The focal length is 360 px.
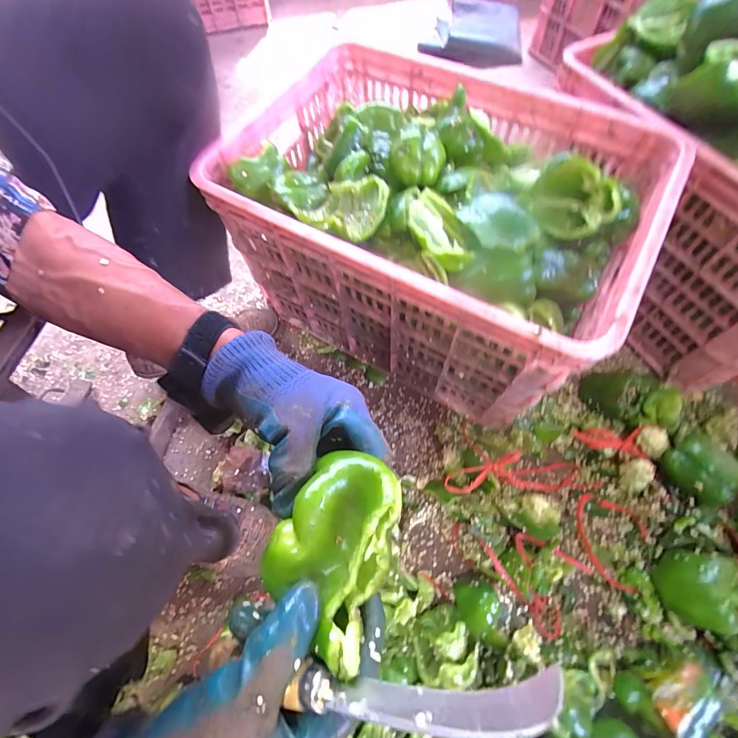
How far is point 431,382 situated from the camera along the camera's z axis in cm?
58.5

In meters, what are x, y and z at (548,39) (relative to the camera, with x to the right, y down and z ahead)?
(0.486, -0.892, 0.977)

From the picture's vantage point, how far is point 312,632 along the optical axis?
189mm

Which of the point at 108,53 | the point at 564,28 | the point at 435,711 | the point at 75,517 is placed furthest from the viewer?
the point at 564,28

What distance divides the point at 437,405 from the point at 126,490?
518mm

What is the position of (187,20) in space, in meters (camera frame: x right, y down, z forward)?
(-0.175, -0.336, 0.349)

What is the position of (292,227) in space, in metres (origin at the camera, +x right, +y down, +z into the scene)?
(-0.084, -0.156, 0.399)

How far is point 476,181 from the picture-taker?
42.2 cm

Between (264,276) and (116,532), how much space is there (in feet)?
1.665

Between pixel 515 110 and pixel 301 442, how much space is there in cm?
54.6

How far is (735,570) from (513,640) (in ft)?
0.902

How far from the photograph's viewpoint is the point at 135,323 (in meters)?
0.269

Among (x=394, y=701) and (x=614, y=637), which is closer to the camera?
(x=394, y=701)

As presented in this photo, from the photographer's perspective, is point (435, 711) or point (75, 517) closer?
point (75, 517)

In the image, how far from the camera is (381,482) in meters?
0.210

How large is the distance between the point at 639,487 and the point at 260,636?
21.42 inches

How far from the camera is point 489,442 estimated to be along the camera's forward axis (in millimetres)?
547

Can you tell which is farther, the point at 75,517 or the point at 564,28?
the point at 564,28

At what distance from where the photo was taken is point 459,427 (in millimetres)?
582

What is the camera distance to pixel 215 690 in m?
0.173

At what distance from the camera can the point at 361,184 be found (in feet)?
1.400

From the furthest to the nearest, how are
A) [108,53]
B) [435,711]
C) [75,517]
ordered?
[108,53] > [435,711] > [75,517]

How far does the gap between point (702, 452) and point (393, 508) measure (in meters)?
0.509
